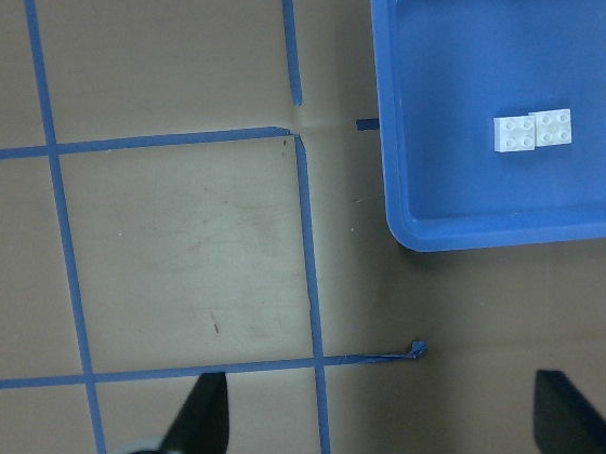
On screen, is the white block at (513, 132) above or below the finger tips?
above
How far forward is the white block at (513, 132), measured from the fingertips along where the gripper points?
31.9 centimeters
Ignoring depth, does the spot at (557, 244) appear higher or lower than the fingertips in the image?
higher
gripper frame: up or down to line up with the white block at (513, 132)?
up
